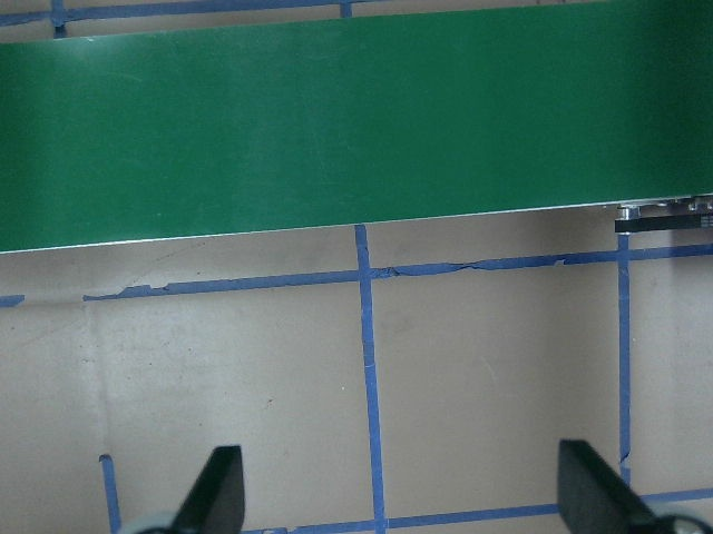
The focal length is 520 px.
the spot at (217, 507) depth from viewpoint (cm): 12.1
the spot at (497, 118) distance to camera (cm): 38.7
depth gap the spot at (182, 299) vs the spot at (692, 92) (cm): 7.2
